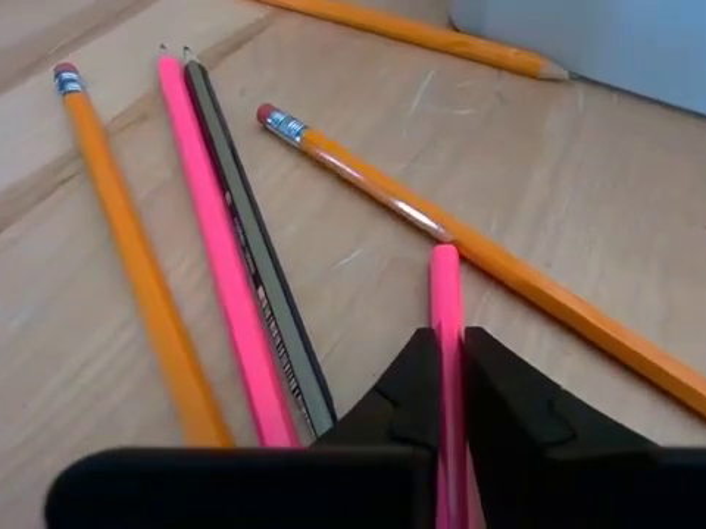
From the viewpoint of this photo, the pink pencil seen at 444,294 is 4.5 inches away.
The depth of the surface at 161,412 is 4.5 inches.
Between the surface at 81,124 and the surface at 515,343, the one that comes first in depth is the surface at 515,343.
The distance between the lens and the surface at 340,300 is 4.9 inches.
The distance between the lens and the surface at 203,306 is 5.0 inches.
